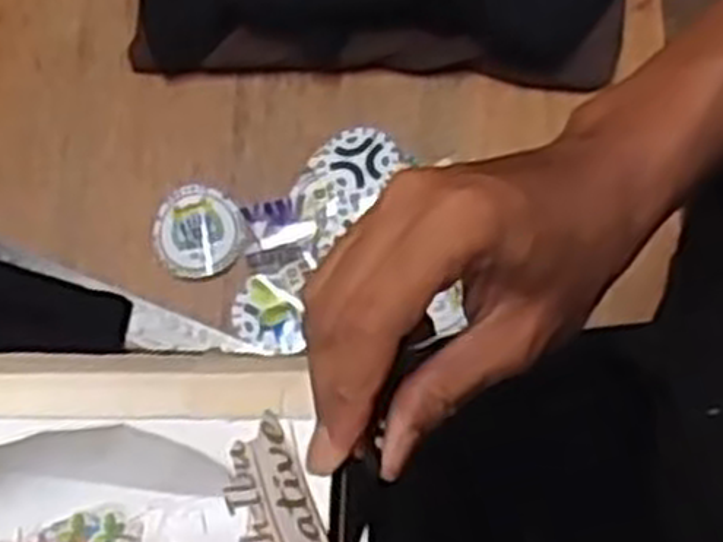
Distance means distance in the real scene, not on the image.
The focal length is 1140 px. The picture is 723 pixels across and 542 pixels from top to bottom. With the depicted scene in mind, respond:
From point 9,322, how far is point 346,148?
24.9 cm

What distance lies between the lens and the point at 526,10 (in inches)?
31.29

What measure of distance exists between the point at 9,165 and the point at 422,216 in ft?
1.73

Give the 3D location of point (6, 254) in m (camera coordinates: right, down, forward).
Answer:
(-0.235, -0.011, 0.773)

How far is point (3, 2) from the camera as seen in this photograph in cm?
82.3

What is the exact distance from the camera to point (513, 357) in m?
0.38

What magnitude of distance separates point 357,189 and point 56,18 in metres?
0.25

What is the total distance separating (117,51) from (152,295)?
7.00 inches

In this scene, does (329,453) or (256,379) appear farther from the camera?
(256,379)

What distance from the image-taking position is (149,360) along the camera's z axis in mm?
595

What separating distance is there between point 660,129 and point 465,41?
15.51 inches

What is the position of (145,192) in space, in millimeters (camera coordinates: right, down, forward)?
(-146, -54, 785)

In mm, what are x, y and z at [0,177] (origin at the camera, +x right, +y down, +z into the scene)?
(-247, -64, 802)

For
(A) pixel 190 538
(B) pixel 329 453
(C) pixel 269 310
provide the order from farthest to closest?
(C) pixel 269 310
(A) pixel 190 538
(B) pixel 329 453

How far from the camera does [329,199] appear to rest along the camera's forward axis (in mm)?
778

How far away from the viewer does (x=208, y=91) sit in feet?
2.63

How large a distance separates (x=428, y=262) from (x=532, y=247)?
0.04m

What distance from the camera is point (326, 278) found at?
37.5cm

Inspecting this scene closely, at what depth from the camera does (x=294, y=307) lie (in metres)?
0.77

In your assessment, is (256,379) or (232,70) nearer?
(256,379)

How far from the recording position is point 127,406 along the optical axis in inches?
22.82

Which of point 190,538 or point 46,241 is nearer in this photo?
point 190,538

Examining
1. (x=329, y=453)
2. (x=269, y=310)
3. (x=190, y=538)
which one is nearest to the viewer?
(x=329, y=453)
